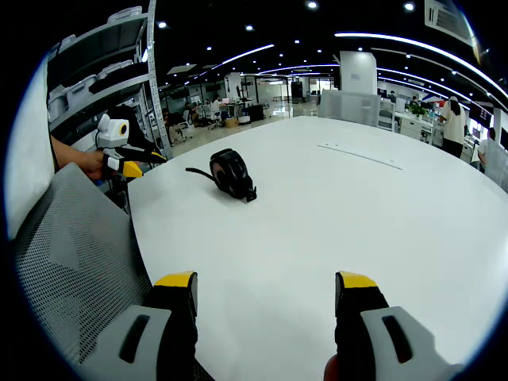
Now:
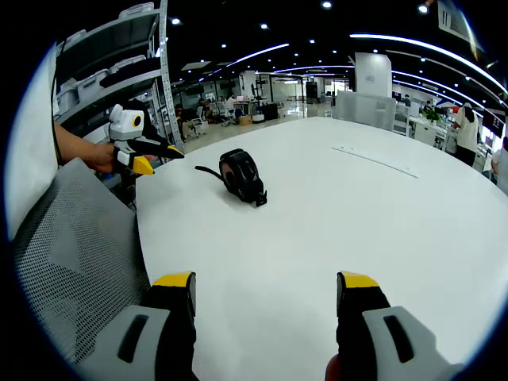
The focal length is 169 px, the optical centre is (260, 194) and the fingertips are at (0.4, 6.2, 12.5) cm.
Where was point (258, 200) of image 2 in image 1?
[248, 196]
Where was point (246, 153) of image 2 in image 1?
[235, 152]
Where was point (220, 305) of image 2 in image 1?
[219, 304]
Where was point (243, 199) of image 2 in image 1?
[233, 196]
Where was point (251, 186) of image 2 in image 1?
[241, 183]
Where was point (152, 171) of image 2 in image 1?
[141, 174]
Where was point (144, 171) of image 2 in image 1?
[134, 175]
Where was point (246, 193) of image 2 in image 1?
[236, 190]
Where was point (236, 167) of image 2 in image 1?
[227, 166]
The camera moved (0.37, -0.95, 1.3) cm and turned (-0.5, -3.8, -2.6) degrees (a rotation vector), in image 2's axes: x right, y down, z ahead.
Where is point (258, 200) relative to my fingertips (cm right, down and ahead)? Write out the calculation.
Match in image 1: (248, 196)
Lens distortion: small
With the camera's turn undone = (248, 196) rotated by (0.5, 3.8, 2.6) degrees = (259, 194)
Shift in y = 194 - 200 = -6 px, too small to triangulate
Depth by eye ~ 29.0 cm
Right of the camera ~ -0.5 cm
Down from the camera ~ 0.9 cm
Offset = (right, down, depth) - fingertips = (-0.5, 0.9, 29.0) - (0.4, 6.2, 12.5) = (-0.9, -5.3, 16.5) cm
Between the fingers? no
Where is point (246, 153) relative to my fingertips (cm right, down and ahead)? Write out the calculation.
Match in image 1: (235, 152)
Lens distortion: small
With the camera's turn undone = (235, 152) rotated by (0.5, 3.8, 2.6) degrees = (248, 150)
Shift in y = 150 - 153 = -3 px, too small to triangulate
Depth by eye ~ 29.4 cm
Right of the camera ~ -2.6 cm
Down from the camera ~ -7.3 cm
Offset = (right, down, depth) - fingertips = (-2.6, -7.3, 29.4) - (0.4, 6.2, 12.5) = (-3.0, -13.5, 16.9) cm
Between the fingers? no
